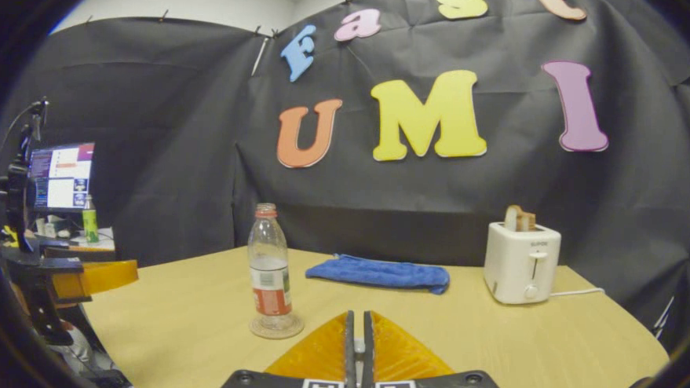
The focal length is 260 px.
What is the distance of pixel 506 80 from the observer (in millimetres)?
540

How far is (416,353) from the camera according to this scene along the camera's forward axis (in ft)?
0.284

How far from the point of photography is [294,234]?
0.945 m

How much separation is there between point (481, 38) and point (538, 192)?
1.960ft

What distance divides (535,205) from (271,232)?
2.048ft

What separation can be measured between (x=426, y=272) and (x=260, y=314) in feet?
1.337

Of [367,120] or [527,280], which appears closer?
[527,280]

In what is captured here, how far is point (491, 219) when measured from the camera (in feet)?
1.905

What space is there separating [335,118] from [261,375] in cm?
92.3

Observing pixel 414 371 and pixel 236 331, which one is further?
pixel 236 331

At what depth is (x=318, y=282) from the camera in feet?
1.902

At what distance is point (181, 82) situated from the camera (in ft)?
3.124

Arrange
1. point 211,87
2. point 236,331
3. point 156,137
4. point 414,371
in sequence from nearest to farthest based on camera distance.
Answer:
1. point 414,371
2. point 236,331
3. point 156,137
4. point 211,87

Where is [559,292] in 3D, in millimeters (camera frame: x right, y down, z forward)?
(464, 241, 350)

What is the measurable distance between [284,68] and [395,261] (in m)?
1.148

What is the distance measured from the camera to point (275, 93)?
3.672 feet

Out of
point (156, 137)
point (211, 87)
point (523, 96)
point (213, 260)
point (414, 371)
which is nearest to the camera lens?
point (414, 371)

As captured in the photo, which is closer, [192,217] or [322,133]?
[322,133]

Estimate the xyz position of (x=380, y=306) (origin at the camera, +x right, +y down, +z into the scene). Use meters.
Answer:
(0.067, 0.251, 0.441)

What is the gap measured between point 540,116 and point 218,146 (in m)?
1.307

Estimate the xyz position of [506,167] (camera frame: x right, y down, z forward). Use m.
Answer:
(0.422, -0.083, 0.553)

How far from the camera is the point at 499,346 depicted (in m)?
0.243

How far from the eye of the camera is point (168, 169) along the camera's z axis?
944 mm
